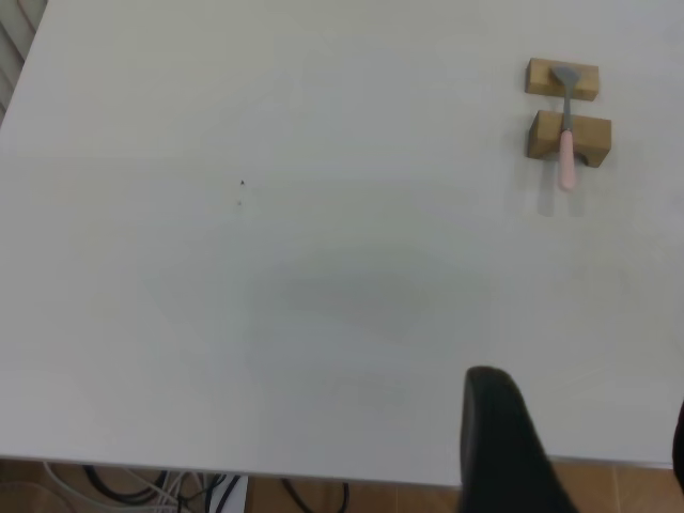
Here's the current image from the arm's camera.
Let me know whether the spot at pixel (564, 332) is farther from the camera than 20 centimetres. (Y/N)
Y
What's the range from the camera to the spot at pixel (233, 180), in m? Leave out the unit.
0.572
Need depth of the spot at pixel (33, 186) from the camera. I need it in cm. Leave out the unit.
56.8
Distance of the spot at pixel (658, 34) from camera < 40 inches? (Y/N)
Y
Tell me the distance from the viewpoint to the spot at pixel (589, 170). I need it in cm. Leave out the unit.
58.0
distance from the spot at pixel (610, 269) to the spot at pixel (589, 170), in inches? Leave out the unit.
3.8
